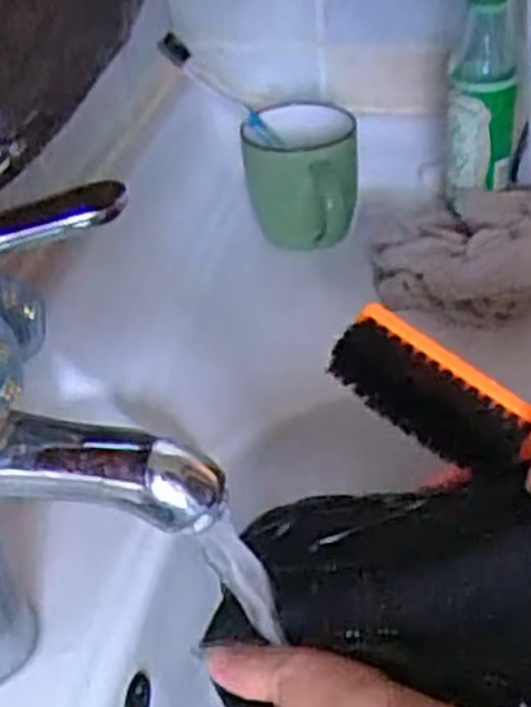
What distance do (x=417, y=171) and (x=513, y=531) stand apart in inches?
20.16

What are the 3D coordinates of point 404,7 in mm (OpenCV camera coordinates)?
(105, -258, 721)

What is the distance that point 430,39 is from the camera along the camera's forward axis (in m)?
0.759

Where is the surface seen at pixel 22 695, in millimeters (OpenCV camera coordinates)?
(-107, 153, 421)

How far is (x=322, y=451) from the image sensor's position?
57.9 centimetres

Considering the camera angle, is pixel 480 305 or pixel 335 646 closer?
pixel 335 646

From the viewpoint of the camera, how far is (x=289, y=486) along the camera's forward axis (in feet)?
1.885

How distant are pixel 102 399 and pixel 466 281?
246 mm

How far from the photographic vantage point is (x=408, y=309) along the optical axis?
2.158 ft

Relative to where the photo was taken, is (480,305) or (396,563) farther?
(480,305)

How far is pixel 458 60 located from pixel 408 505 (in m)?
0.383

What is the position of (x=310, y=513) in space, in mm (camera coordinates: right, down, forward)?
(20, 71, 413)

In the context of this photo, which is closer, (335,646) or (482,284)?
(335,646)

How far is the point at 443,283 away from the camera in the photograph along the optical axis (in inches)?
24.79

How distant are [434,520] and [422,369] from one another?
61 mm

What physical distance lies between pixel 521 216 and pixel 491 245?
4.4 cm

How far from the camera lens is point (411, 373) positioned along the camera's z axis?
374 millimetres

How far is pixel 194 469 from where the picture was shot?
1.115 feet

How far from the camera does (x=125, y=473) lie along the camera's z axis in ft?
1.094

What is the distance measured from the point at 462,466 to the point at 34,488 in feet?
0.535

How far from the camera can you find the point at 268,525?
0.419 meters
